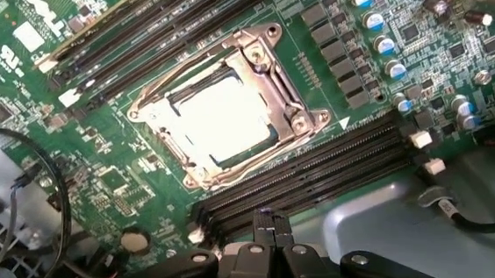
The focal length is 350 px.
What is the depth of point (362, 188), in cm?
21.6
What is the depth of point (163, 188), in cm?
22.8
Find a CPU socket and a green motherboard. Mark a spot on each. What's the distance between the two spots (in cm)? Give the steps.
CPU socket: at (227, 110), depth ≈ 19.0 cm
Green motherboard: at (44, 1), depth ≈ 17.8 cm
Difference in the image plane ≈ 11.1 cm
Depth difference = 19.0 - 17.8 = 1.2 cm
Straight-line distance = sqrt(difference in the image plane^2 + depth difference^2) = sqrt(11.1^2 + 1.2^2) = 11.2 cm
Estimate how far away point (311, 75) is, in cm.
18.4
